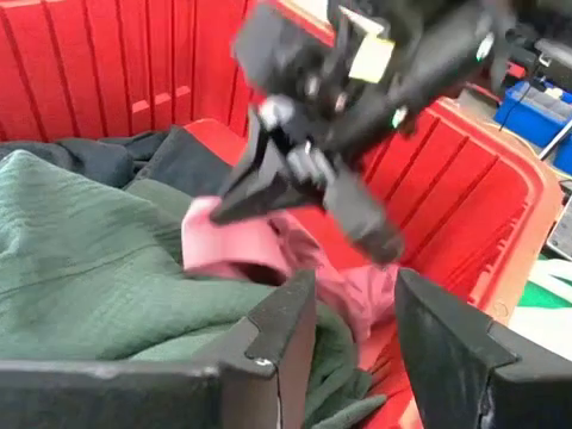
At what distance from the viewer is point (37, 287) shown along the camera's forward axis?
0.210 metres

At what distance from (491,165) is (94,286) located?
337 mm

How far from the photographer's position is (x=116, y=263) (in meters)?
0.262

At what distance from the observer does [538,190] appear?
31.4cm

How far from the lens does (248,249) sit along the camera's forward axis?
0.280 m

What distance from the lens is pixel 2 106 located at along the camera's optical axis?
1.167 feet

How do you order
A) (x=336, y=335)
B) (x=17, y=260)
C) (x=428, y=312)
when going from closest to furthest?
(x=428, y=312) < (x=17, y=260) < (x=336, y=335)

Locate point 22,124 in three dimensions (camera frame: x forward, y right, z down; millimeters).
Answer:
(378, -250, -85)

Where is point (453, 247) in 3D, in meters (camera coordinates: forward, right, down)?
(0.399, 0.178, 0.035)

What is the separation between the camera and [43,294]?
211 mm

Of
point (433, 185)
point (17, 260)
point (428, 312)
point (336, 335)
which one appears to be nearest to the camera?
point (428, 312)

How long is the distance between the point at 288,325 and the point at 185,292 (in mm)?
182

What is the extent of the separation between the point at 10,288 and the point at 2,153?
0.191 meters

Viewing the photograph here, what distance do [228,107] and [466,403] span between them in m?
0.523

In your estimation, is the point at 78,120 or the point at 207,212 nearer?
the point at 207,212

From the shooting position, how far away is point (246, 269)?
280 millimetres

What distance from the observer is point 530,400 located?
45mm

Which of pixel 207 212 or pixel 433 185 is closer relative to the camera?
pixel 207 212

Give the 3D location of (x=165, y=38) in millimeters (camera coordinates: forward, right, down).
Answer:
(441, -135, -197)

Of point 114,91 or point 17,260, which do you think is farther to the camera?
point 114,91

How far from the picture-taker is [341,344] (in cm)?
28.8

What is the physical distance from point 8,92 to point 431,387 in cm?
41.4

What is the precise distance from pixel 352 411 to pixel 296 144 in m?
0.161
